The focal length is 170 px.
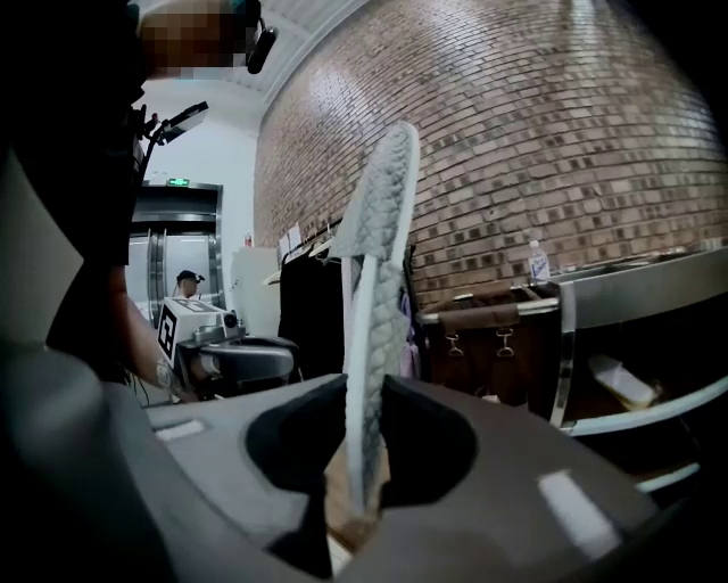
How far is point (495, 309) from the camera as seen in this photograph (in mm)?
270

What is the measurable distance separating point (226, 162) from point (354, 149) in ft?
9.461

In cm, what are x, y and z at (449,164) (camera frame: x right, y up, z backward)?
(39.1, 59.2, -65.1)

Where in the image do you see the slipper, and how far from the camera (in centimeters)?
(374, 285), 9.0 centimeters

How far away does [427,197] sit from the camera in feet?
2.457

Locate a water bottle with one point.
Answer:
(537, 261)

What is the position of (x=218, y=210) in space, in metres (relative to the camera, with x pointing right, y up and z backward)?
(-2.281, 1.260, -2.043)

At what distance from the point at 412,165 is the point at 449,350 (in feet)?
1.199

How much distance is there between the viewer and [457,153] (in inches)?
24.27

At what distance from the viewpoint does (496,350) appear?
0.280 meters

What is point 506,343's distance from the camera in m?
0.263

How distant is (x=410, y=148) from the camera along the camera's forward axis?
10.3cm

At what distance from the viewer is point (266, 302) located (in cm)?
168.1

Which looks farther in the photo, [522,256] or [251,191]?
[251,191]

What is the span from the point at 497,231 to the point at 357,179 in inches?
34.37

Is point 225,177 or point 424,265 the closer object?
point 424,265

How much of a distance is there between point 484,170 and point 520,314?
27.27 inches

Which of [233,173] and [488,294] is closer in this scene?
[488,294]

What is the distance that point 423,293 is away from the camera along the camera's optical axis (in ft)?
2.681
